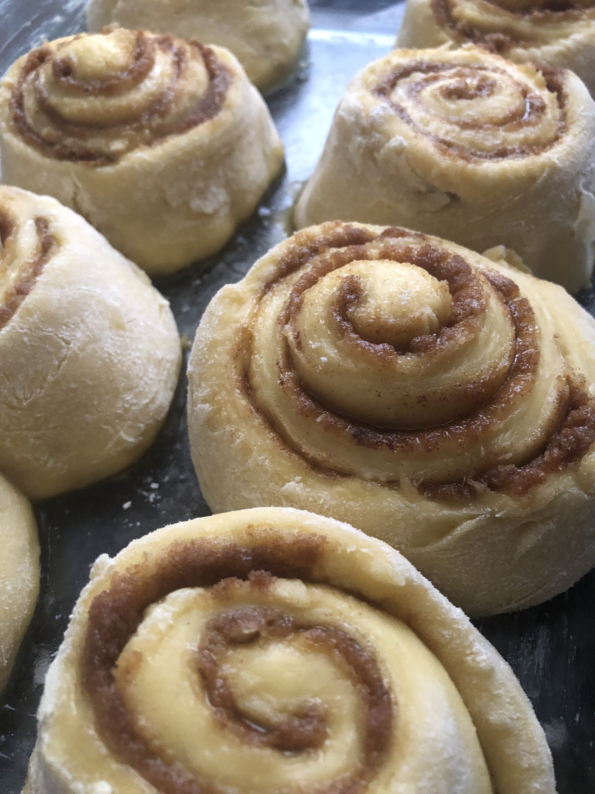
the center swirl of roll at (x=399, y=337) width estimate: 0.042 m
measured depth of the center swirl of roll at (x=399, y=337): 0.191 m
